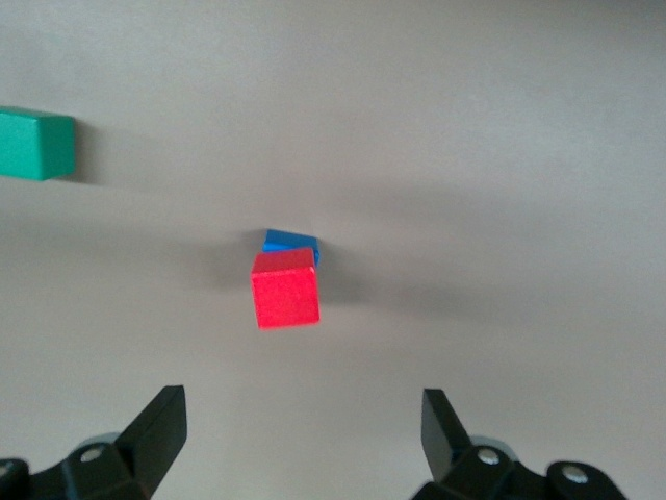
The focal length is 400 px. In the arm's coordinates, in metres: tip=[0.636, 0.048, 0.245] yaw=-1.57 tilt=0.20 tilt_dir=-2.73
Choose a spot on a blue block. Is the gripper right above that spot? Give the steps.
Blue block: pixel (278, 240)
Going straight down, the gripper lands at: (302, 261)
Error right in the picture ~ -0.021 m
Error up in the picture ~ 0.004 m
Picture right, in the arm's axes = (cos(yaw), sin(yaw)) = (cos(-1.57), sin(-1.57)) = (0.001, -1.000)
Picture up, in the arm's axes = (-sin(yaw), cos(yaw)) = (1.000, 0.001)
Move = error right * picture right + error up * picture up = -0.021 * (0.001, -1.000) + 0.004 * (1.000, 0.001) = (0.004, 0.021) m
Target = tip + move = (0.636, 0.048) + (0.004, 0.021) = (0.640, 0.069) m
Distance to move = sqrt(0.004**2 + 0.021**2) = 0.021 m
Lined up (within 0.02 m)? 0.021 >= 0.02, so no
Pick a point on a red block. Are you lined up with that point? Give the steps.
Red block: pixel (283, 276)
Going straight down, the gripper lands at: (302, 261)
Error right in the picture ~ -0.015 m
Error up in the picture ~ -0.008 m
Picture right, in the arm's axes = (cos(yaw), sin(yaw)) = (cos(-1.57), sin(-1.57)) = (0.001, -1.000)
Picture up, in the arm's axes = (-sin(yaw), cos(yaw)) = (1.000, 0.001)
Move = error right * picture right + error up * picture up = -0.015 * (0.001, -1.000) + (-0.008) * (1.000, 0.001) = (-0.008, 0.015) m
Target = tip + move = (0.636, 0.048) + (-0.008, 0.015) = (0.628, 0.063) m
Distance to move = sqrt((-0.008)**2 + 0.015**2) = 0.017 m
Lined up (within 0.02 m)? 0.017 < 0.02, so yes
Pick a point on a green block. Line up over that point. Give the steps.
Green block: pixel (35, 138)
Going straight down, the gripper lands at: (302, 261)
Error right in the picture ~ -0.199 m
Error up in the picture ~ 0.101 m
Picture right, in the arm's axes = (cos(yaw), sin(yaw)) = (cos(-1.57), sin(-1.57)) = (0.001, -1.000)
Picture up, in the arm's axes = (-sin(yaw), cos(yaw)) = (1.000, 0.001)
Move = error right * picture right + error up * picture up = -0.199 * (0.001, -1.000) + 0.101 * (1.000, 0.001) = (0.101, 0.199) m
Target = tip + move = (0.636, 0.048) + (0.101, 0.199) = (0.737, 0.247) m
Distance to move = sqrt(0.101**2 + 0.199**2) = 0.223 m
Lined up before moving (within 0.02 m)? 0.223 >= 0.02, so no
